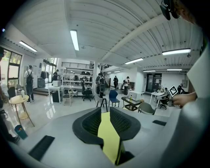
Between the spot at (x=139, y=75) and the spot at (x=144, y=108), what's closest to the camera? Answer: The spot at (x=144, y=108).
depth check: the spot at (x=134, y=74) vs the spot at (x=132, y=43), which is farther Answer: The spot at (x=134, y=74).
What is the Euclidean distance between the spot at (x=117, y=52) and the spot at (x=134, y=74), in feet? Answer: 11 ft.
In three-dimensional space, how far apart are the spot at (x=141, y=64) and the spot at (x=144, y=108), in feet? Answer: 14 ft.
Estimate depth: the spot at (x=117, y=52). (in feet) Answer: 9 ft.
